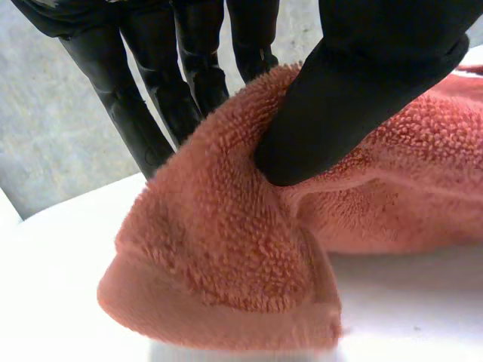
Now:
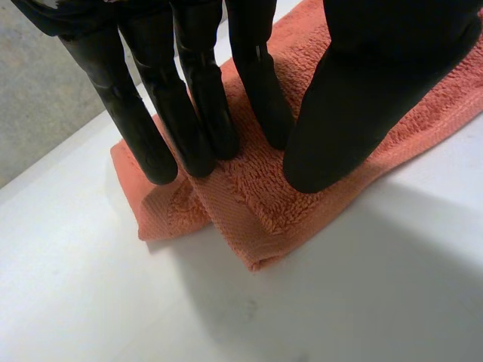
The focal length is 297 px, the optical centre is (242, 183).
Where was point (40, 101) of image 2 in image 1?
[118, 142]
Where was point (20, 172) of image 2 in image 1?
[80, 193]
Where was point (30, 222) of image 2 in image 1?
[76, 254]
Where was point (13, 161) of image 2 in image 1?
[79, 183]
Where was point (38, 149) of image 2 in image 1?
[101, 179]
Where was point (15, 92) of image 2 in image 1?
[103, 131]
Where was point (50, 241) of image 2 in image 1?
[87, 284]
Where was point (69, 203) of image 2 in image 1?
[111, 252]
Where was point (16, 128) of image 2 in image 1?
[92, 158]
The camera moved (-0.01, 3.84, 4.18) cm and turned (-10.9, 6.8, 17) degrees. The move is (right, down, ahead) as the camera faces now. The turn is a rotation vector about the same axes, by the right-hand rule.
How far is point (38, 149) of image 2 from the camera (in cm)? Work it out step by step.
In image 1: (101, 179)
Lens distortion: small
With the camera's turn undone = (101, 179) rotated by (10.9, -6.8, -17) degrees = (51, 171)
Shift in y = 171 - 149 = 22 px
Pixels from centre = 171 - 183 = -12 px
Depth = (focal length · move down - pixels from centre · move ahead) / shift = (297 · 3.84 - (-12) · 4.18) / 22 = (1140.48 - (-50.16)) / 22 = 1190.64 / 22 = 54.1 cm
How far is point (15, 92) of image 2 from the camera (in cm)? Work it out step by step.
In image 1: (103, 131)
Lens distortion: small
With the camera's turn undone = (103, 131) rotated by (10.9, -6.8, -17) degrees = (31, 120)
Shift in y = 120 - 92 = 28 px
Pixels from centre = 120 - 183 = -63 px
Depth = (focal length · move down - pixels from centre · move ahead) / shift = (297 · 3.84 - (-63) · 4.18) / 28 = (1140.48 - (-263.34)) / 28 = 1403.82 / 28 = 50.1 cm
